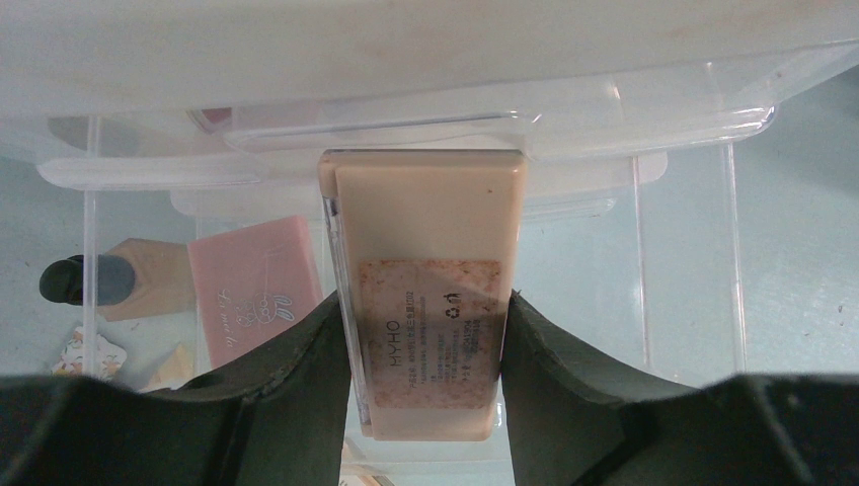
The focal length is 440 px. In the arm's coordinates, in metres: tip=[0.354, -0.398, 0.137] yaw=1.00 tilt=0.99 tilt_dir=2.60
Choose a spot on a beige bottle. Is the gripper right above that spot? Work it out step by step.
Beige bottle: pixel (421, 205)
Where the gripper would land: (427, 296)
Offset right in the picture ≈ 0.003 m
Offset up in the picture ≈ 0.020 m
Picture right, in the arm's axes = (cos(yaw), sin(yaw)) = (cos(1.00), sin(1.00)) = (0.540, 0.841)
Picture up, in the arm's axes = (-sin(yaw), cos(yaw)) = (-0.841, 0.540)
Move = offset right × picture right + offset up × picture up = 0.003 × (0.540, 0.841) + 0.020 × (-0.841, 0.540) = (-0.015, 0.013) m
New position = tip + move = (0.354, -0.398) + (-0.015, 0.013) = (0.339, -0.385) m
Distance to move = √((-0.015)² + 0.013²) = 0.01985 m
Lined up (within 0.02 m)? 0.01985 < 0.02, so yes
